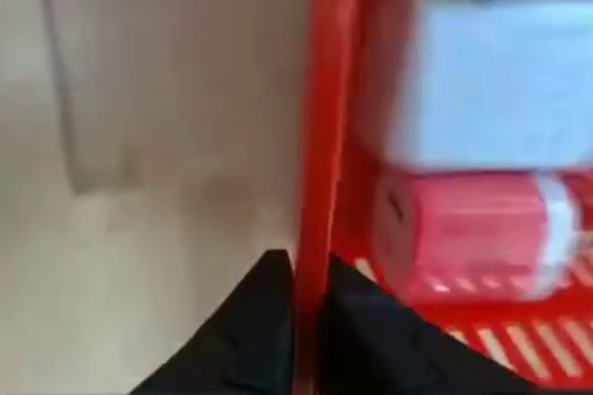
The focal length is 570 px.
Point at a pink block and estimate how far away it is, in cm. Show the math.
Position in the image: (479, 229)
Endpoints: (370, 236), (576, 241)
Apparent size = √((576 − 370)² + (241 − 236)²) = 206 px
Physical size ≈ 4.6 cm
Depth = focal length × physical size ÷ apparent size = 570 × 4.6 ÷ 206 = 12.7 cm
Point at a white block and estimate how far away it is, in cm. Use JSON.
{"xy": [502, 79], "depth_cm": 11.4}
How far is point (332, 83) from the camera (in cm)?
7.7
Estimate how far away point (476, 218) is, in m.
0.120
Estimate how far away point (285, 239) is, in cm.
14.7
